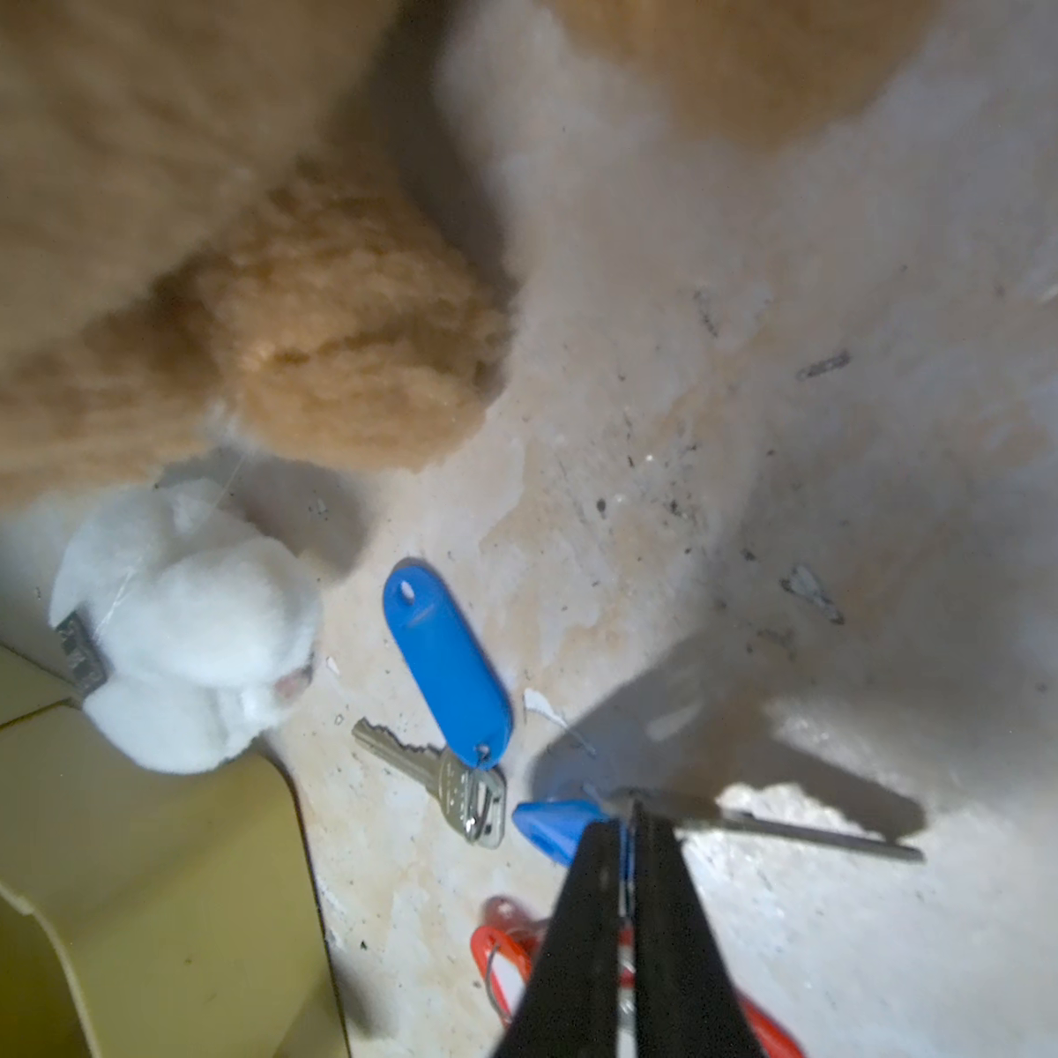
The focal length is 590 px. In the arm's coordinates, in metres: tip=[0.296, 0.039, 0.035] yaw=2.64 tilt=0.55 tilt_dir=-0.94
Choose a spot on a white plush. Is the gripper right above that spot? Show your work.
White plush: pixel (190, 592)
Going straight down, the gripper lands at: (611, 854)
Offset right in the image ≈ -0.097 m
Offset up in the image ≈ 0.027 m
Image right, in the arm's axes = (cos(yaw), sin(yaw)) = (cos(2.64), sin(2.64)) = (-0.877, 0.481)
Image up, in the arm's axes = (-sin(yaw), cos(yaw)) = (-0.481, -0.877)
Move = offset right × image right + offset up × image up = -0.097 × (-0.877, 0.481) + 0.027 × (-0.481, -0.877) = (0.072, -0.070) m
New position = tip + move = (0.296, 0.039) + (0.072, -0.070) = (0.368, -0.031) m
Distance to move = √(0.072² + (-0.070)²) = 0.100 m
Lined up (within 0.02 m)? 0.100 ≥ 0.02, so no
